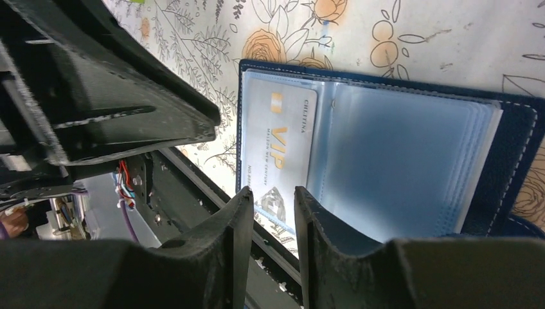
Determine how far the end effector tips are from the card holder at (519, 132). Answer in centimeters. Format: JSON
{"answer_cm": 10.5}
